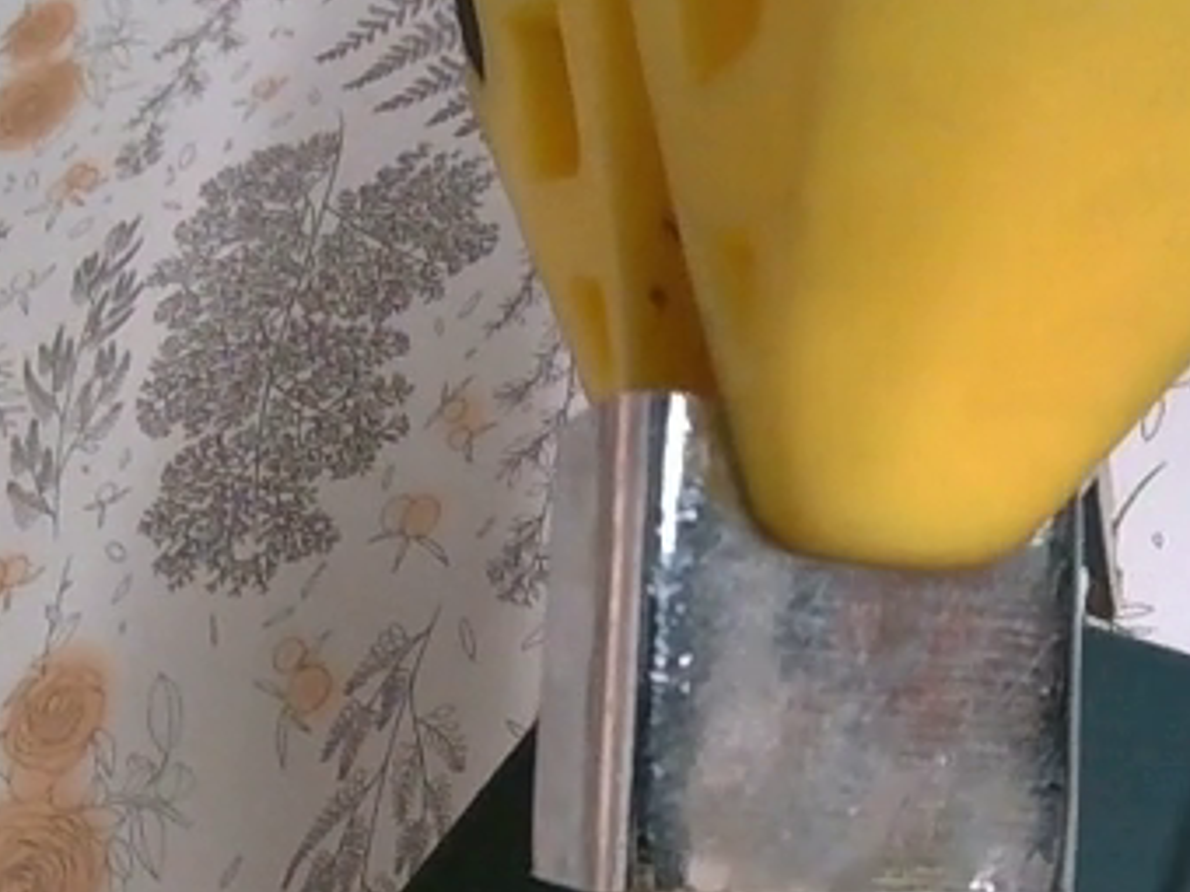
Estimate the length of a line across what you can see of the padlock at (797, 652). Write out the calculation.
Actual size ≈ 3.0 cm
Edges: (546, 642), (1081, 665)
Size in pixels = √((1081 - 546)² + (665 - 642)²) = 535 px
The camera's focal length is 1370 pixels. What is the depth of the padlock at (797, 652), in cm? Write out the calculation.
Depth = focal length × actual size / size in pixels = 1370 × 3.0 / 535 = 7.7 cm
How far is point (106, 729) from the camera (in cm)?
31.6
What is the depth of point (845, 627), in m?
0.073
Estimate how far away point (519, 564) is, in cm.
30.6
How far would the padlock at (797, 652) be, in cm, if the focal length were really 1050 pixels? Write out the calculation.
Depth = focal length × actual size / size in pixels = 1050 × 3.0 / 535 = 5.9 cm
